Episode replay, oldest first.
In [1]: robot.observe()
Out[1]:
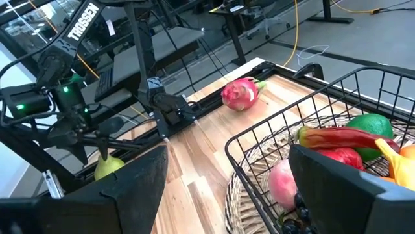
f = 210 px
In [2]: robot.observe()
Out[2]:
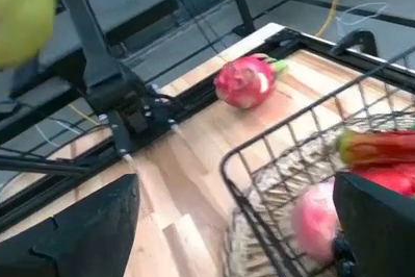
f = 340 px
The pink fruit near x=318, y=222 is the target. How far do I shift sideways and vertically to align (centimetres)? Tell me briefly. 9.0 centimetres right and 13.8 centimetres down, then it's aligned.
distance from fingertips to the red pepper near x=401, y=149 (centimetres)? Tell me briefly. I'd put it at 27.3 centimetres.
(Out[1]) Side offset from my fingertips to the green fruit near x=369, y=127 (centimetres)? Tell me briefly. I'd say 23.9 centimetres right.
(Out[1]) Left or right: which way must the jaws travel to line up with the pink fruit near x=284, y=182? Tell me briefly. Pretty sure it's right.
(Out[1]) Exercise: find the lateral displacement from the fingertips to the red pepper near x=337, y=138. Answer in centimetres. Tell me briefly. For the red pepper near x=337, y=138: 18.1 centimetres right.
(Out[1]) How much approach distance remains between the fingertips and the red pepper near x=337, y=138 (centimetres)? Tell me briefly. 19.0 centimetres.
